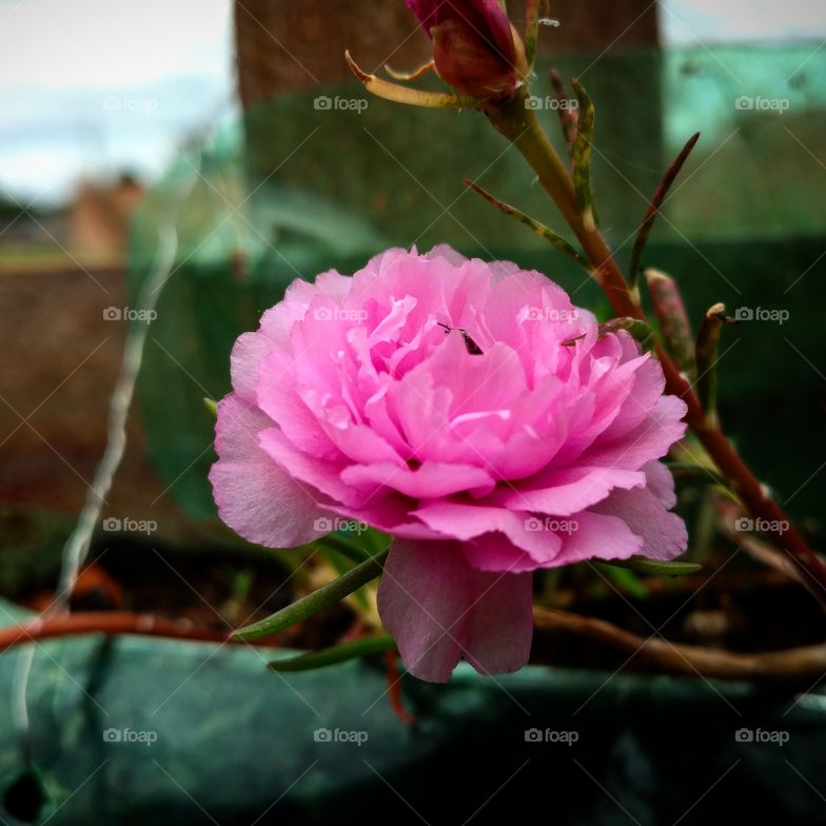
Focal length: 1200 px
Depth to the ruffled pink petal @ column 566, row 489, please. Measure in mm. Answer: 107 mm
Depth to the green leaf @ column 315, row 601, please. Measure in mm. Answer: 121 mm
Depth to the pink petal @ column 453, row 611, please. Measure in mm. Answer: 111 mm
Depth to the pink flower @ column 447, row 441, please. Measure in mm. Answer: 106 mm
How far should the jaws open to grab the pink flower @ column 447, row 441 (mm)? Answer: 44 mm
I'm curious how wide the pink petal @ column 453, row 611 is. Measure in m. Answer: 0.015 m
